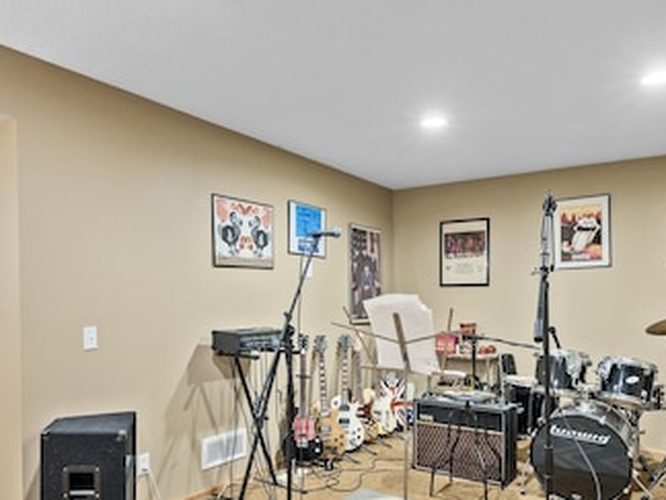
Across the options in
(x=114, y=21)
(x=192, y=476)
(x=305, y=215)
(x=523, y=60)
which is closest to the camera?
(x=114, y=21)

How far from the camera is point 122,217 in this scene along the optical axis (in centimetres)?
313

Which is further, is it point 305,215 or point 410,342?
point 305,215

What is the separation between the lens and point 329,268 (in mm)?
4923

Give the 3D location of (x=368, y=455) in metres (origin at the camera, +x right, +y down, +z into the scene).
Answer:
(0.29, 1.67, 4.33)

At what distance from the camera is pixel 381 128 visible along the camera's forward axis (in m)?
3.87

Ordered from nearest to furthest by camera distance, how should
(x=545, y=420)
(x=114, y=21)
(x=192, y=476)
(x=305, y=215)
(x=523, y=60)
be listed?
(x=545, y=420) → (x=114, y=21) → (x=523, y=60) → (x=192, y=476) → (x=305, y=215)

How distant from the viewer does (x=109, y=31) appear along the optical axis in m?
2.47

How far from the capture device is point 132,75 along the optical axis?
2939 millimetres

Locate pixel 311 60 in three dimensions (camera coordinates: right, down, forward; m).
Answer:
(-0.10, -0.89, 2.79)

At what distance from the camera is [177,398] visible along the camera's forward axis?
131 inches

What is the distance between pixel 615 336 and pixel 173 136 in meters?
3.78

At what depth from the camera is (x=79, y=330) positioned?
2.84m

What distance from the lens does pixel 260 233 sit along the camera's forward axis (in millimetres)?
4101

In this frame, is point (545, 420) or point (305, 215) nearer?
point (545, 420)

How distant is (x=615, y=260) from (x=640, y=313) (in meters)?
0.48

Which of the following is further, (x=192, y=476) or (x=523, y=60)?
(x=192, y=476)

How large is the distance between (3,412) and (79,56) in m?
1.74

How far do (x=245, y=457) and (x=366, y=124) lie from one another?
2.42m

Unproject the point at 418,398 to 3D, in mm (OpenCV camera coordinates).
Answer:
(636, 1114, 4045)

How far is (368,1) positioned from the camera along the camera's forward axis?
225cm

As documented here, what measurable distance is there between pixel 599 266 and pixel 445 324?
4.85 ft

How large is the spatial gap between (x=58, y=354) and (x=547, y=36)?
273cm
